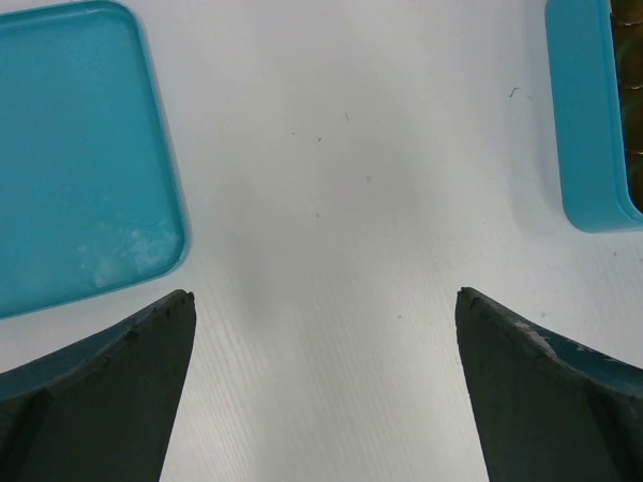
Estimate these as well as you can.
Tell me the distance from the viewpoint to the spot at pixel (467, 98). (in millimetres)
324 mm

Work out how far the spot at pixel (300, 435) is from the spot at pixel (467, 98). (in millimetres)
257 mm

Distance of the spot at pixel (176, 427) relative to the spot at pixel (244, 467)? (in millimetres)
51 mm

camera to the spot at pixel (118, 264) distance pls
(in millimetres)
298 mm

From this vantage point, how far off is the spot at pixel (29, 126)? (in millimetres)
299 mm

